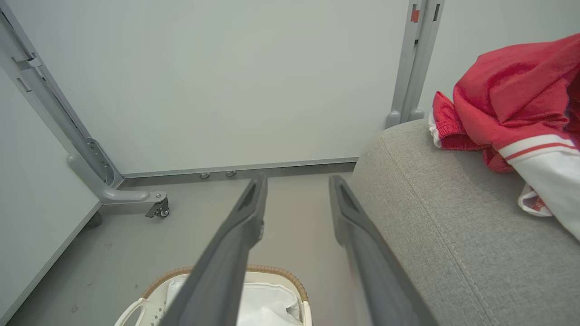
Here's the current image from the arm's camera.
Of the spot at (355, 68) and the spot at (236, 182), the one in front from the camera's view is the spot at (355, 68).
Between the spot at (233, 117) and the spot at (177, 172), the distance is 32.1 centimetres.
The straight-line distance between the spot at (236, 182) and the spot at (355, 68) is 55.0 centimetres.
